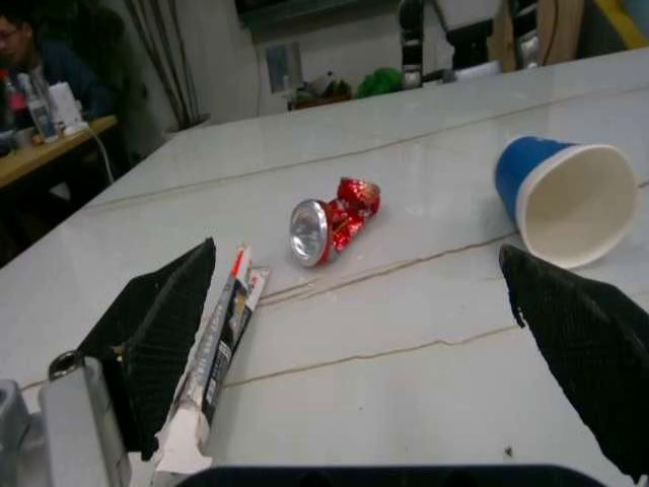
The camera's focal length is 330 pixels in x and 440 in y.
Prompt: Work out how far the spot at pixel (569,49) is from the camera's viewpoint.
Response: Depth: 186.5 cm.

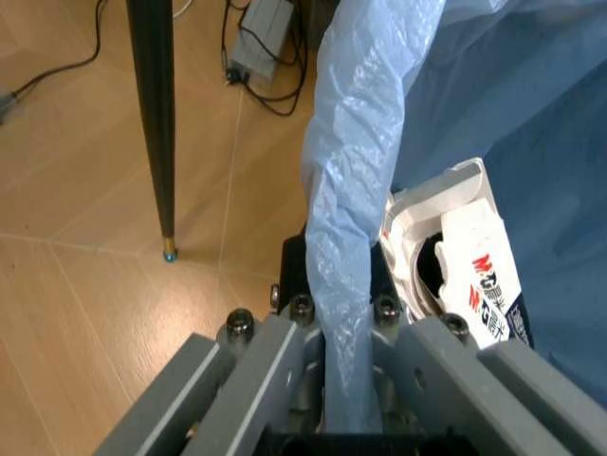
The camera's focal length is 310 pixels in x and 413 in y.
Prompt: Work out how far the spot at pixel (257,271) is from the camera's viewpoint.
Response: Depth: 80.9 cm.

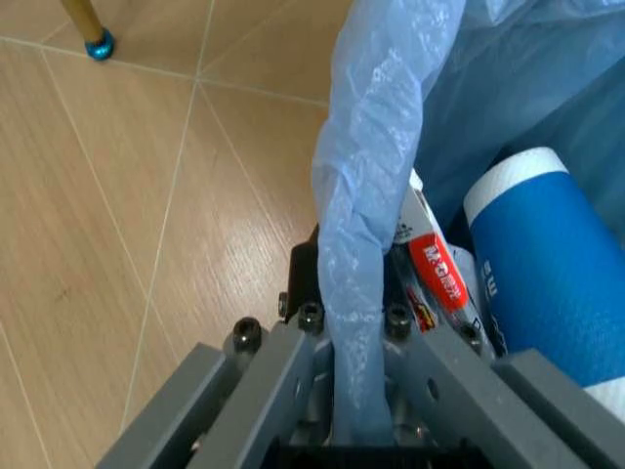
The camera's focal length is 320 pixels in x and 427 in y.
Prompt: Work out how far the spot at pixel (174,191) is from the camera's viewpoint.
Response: Depth: 36.2 cm.

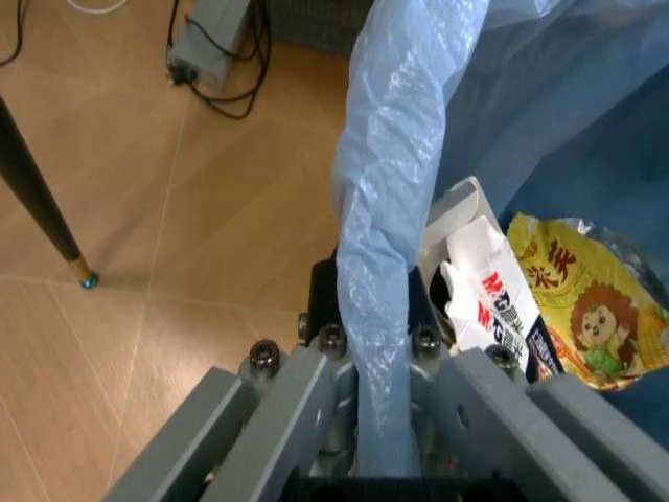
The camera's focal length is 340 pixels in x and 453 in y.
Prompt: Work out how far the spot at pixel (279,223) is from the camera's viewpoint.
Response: Depth: 85.0 cm.

